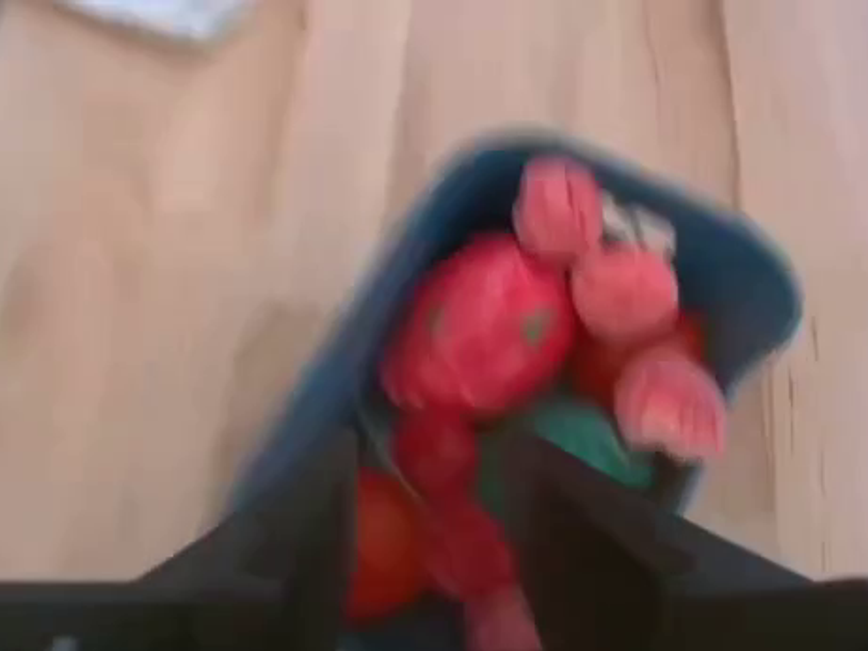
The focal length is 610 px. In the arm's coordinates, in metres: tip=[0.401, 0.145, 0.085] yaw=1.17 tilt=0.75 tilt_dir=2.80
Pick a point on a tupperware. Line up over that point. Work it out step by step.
Tupperware: at (733, 264)
Spot straight below the gripper: (432, 494)
Offset right in the picture ~ 0.086 m
Offset up in the picture ~ 0.060 m
Picture right, in the arm's axes = (cos(yaw), sin(yaw)) = (cos(1.17), sin(1.17)) = (0.390, 0.921)
Picture up, in the arm's axes = (-sin(yaw), cos(yaw)) = (-0.921, 0.390)
Move = offset right * picture right + offset up * picture up = 0.086 * (0.390, 0.921) + 0.060 * (-0.921, 0.390) = (-0.022, 0.103) m
Goal = tip + move = (0.401, 0.145) + (-0.022, 0.103) = (0.379, 0.248) m
Distance to move = sqrt((-0.022)**2 + 0.103**2) = 0.105 m
Lined up to begin with (within 0.02 m)? 0.105 >= 0.02, so no
